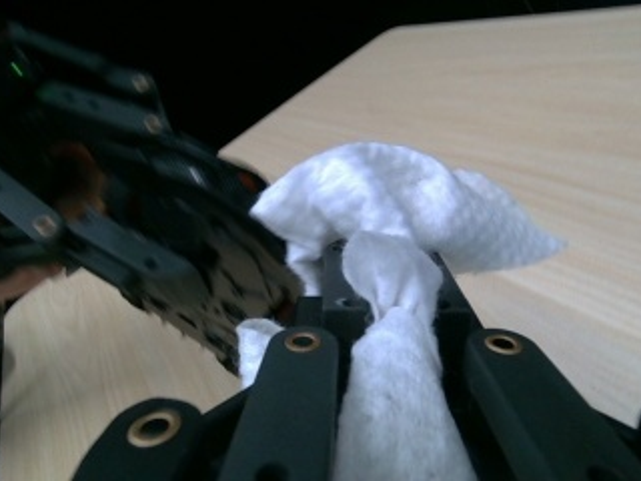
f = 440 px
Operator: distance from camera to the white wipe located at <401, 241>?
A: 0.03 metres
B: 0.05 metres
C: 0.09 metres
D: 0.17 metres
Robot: C
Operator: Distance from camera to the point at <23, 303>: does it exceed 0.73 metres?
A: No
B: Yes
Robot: A
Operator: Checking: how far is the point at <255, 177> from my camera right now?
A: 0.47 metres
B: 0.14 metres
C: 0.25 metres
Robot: B
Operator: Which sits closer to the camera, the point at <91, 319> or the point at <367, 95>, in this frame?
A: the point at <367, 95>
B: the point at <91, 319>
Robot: B
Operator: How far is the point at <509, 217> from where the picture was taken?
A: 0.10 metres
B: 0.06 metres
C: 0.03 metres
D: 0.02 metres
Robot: A
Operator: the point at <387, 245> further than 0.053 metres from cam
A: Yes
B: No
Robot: A
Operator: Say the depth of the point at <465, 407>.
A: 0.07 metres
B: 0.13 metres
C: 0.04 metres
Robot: A
